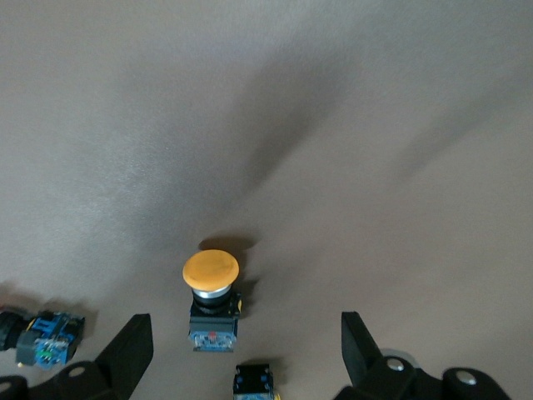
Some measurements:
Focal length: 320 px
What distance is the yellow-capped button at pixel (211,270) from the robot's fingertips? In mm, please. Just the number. 66
